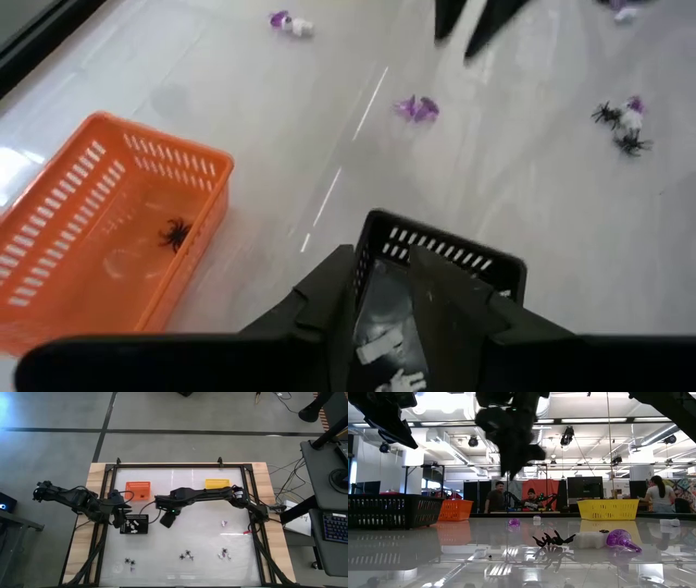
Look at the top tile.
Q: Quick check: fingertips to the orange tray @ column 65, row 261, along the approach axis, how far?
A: Roughly 12.2 centimeters.
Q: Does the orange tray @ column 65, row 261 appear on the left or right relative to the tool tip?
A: Left.
